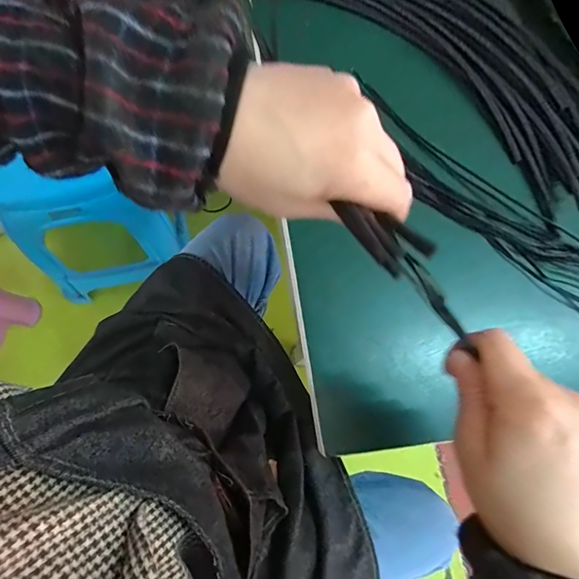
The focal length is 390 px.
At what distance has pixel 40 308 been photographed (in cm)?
101.7

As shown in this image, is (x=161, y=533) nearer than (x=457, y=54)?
Yes

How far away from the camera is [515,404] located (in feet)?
0.65

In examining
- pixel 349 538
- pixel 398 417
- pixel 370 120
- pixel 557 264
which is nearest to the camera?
pixel 370 120

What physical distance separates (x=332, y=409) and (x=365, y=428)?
0.097 ft

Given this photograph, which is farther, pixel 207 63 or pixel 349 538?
pixel 349 538

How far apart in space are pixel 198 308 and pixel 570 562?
0.43 m

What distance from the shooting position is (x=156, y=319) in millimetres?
500

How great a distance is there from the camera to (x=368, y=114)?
18.9 centimetres

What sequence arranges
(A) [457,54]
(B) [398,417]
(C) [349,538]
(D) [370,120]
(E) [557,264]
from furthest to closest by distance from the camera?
(C) [349,538] > (A) [457,54] > (E) [557,264] > (B) [398,417] > (D) [370,120]

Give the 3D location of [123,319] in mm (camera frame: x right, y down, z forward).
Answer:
(-229, 42, 506)

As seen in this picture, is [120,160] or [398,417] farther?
[398,417]

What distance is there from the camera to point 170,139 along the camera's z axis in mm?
166

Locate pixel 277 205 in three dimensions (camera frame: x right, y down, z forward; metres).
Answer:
(-0.008, -0.042, 0.202)

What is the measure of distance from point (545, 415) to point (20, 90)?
0.918 ft

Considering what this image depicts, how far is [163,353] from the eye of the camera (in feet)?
1.52

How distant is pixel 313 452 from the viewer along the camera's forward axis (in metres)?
0.53

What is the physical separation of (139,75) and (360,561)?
551 millimetres

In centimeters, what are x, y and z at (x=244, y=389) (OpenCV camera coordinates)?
(-6.8, 14.3, 53.8)

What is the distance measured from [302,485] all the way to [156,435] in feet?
0.88

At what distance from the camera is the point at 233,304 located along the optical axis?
533mm

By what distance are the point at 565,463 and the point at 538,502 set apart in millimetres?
22

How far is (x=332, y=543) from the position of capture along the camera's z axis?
464mm
